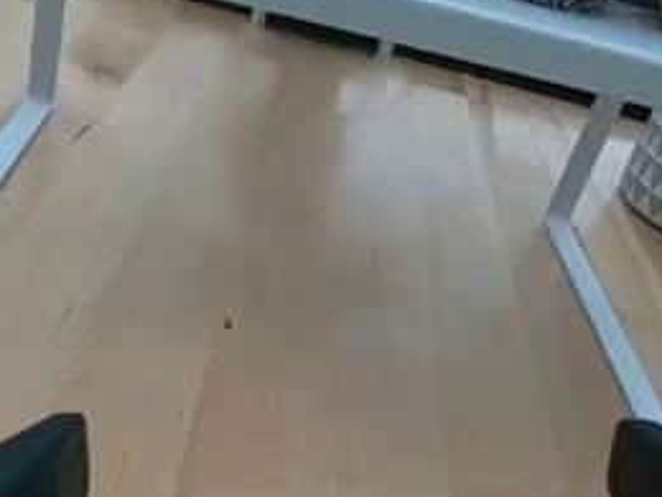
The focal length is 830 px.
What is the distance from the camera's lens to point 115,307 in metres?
0.326

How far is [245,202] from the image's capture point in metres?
0.427

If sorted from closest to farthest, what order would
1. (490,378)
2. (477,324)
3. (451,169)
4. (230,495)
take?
1. (230,495)
2. (490,378)
3. (477,324)
4. (451,169)

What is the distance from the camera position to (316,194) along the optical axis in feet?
1.484

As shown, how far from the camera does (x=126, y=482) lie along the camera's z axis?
0.253 m

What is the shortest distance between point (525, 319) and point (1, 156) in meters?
0.266

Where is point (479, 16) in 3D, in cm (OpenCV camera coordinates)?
(3.7, -5.7, 21.5)

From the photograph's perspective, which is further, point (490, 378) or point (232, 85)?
point (232, 85)

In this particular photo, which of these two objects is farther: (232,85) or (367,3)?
(232,85)

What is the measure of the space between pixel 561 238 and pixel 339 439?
0.787 ft

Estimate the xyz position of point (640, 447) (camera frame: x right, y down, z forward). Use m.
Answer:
(0.037, 0.024, 0.101)

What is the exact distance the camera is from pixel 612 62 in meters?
0.221

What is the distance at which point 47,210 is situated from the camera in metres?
0.372

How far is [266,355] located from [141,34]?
1.117ft

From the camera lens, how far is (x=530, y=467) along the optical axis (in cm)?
31.2

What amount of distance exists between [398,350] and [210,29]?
1.201 feet

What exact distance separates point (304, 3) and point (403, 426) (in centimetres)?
16.7

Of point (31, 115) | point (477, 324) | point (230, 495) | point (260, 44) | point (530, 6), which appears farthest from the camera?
point (260, 44)

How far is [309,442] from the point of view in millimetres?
290

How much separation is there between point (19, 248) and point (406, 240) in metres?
0.194

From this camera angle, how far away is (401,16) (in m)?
0.213

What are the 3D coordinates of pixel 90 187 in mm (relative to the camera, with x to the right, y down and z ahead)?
(-117, -29, 400)

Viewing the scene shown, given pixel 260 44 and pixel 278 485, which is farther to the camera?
pixel 260 44
